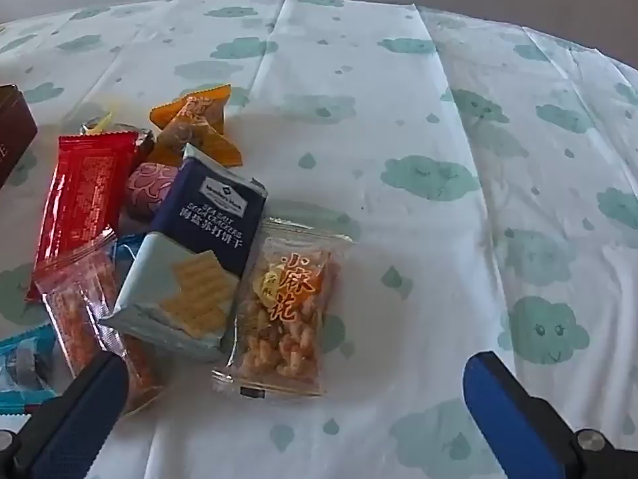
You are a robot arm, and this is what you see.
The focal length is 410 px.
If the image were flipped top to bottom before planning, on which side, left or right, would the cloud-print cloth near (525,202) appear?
right
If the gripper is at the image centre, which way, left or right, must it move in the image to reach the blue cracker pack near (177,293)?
left
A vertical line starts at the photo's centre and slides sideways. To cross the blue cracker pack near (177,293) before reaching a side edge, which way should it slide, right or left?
left
